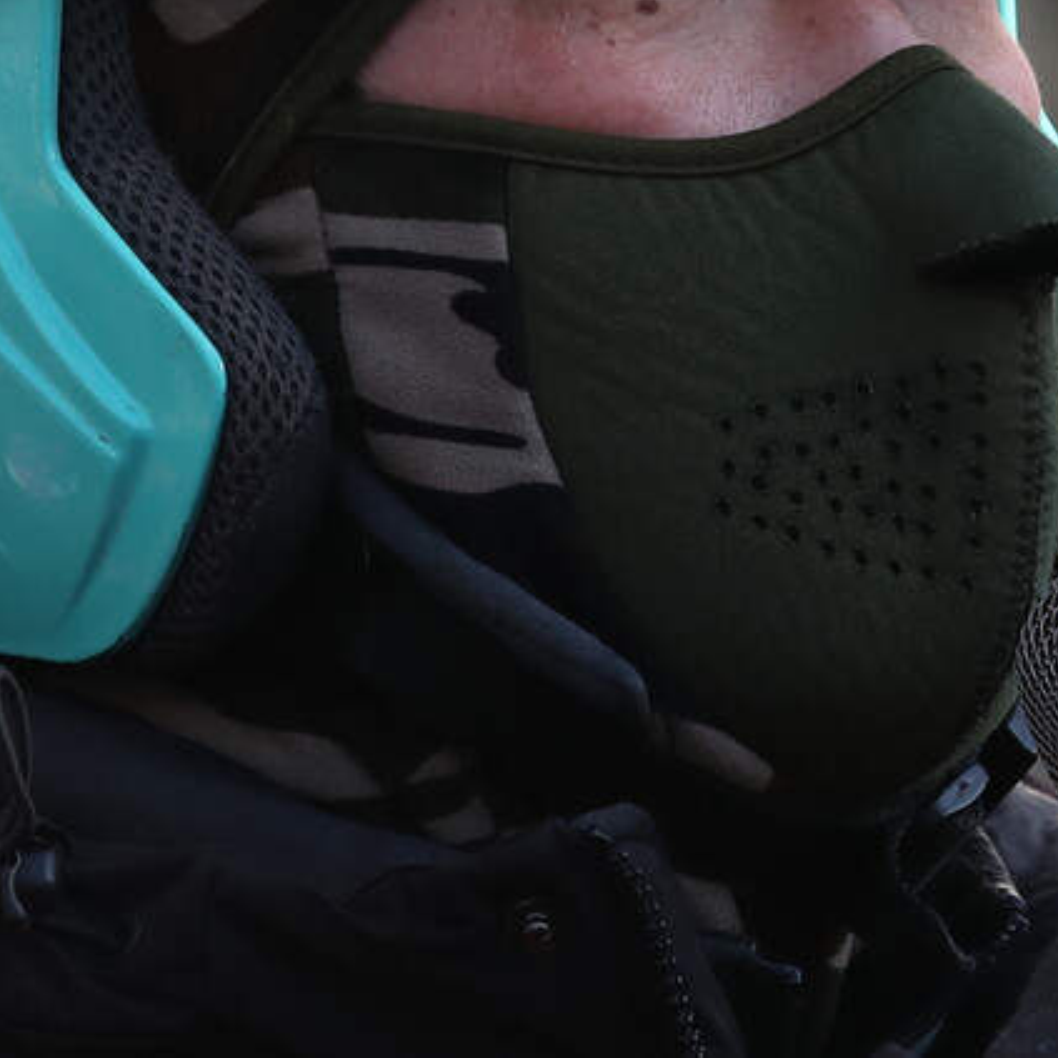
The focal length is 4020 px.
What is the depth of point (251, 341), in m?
0.72
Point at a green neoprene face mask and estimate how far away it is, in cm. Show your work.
Pixel: (729, 388)
Endpoints: (286, 193), (1051, 539)
Size in the image = √((1051 - 286)² + (539 - 193)²) = 840 px
Actual size ≈ 15.1 cm
Depth = focal length × actual size / size in the image = 4020 × 15.1 / 840 = 72.3 cm
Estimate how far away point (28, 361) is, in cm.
72.8
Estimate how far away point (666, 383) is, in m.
0.72
